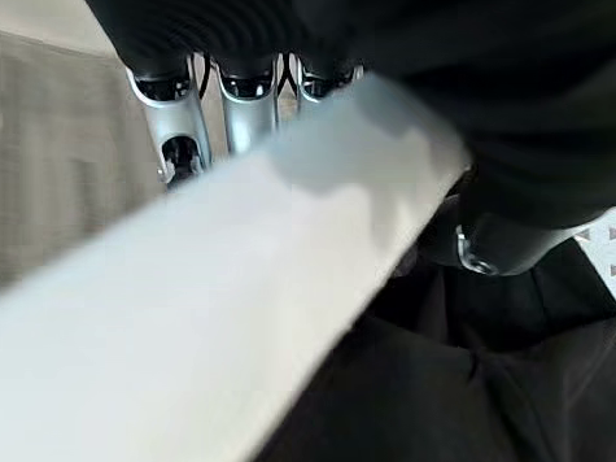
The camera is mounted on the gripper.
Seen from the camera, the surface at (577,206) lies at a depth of 0.069 meters.
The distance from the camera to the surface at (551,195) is 0.068 meters.
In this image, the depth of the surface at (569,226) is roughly 0.076 meters.
